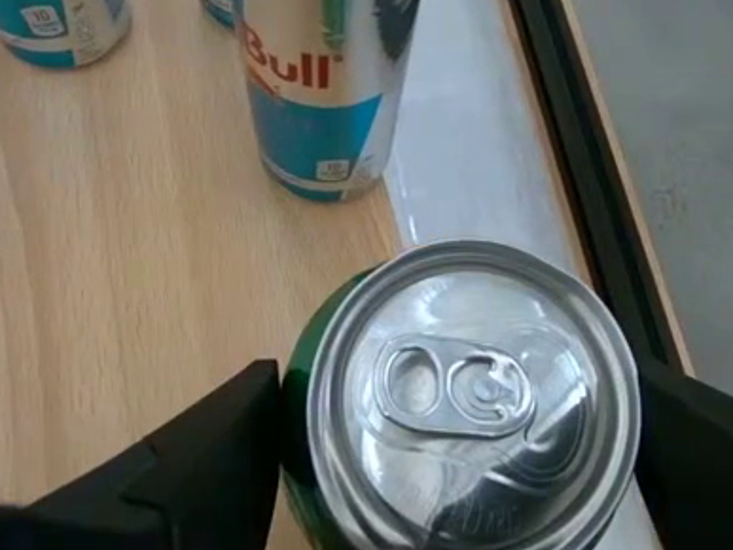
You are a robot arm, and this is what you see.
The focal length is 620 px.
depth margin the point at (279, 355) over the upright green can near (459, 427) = 0.11 metres
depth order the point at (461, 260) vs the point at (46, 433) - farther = the point at (46, 433)
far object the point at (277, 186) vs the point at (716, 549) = the point at (277, 186)
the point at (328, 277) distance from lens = 0.22 metres
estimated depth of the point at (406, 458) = 0.09 metres
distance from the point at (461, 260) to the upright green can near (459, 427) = 0.03 metres
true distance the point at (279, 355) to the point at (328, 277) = 0.03 metres
